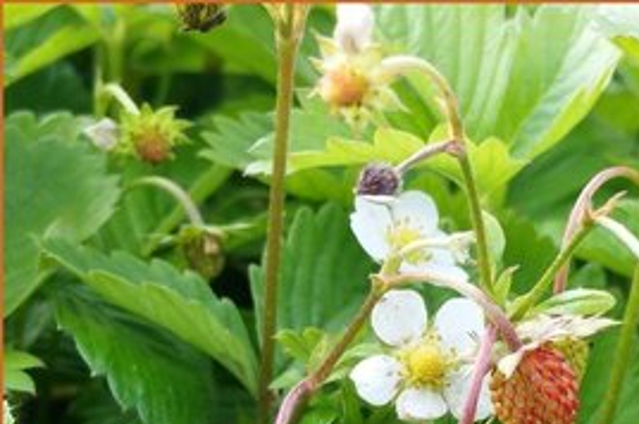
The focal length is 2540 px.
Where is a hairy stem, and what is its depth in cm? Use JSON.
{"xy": [458, 153], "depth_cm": 24.5}
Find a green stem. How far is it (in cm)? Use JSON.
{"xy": [277, 201], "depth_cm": 26.6}
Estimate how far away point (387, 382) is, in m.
0.257
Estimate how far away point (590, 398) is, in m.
0.282
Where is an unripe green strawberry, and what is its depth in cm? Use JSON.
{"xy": [537, 401], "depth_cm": 23.8}
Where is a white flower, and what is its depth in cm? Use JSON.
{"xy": [423, 358], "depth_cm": 25.5}
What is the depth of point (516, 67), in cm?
29.8
